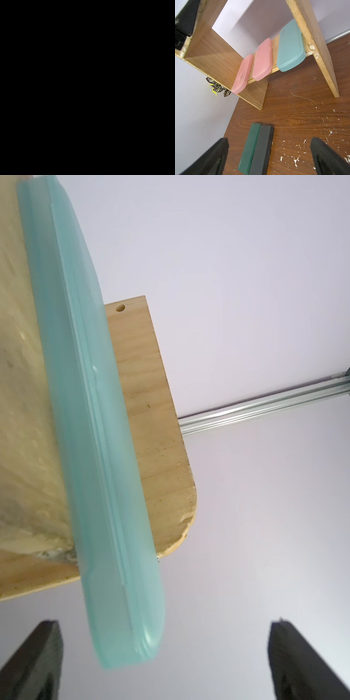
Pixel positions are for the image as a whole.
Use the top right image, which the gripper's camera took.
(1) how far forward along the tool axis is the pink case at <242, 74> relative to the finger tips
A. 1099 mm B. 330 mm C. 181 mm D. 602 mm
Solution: B. 330 mm
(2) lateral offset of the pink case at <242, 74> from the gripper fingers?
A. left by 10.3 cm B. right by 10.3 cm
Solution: A. left by 10.3 cm
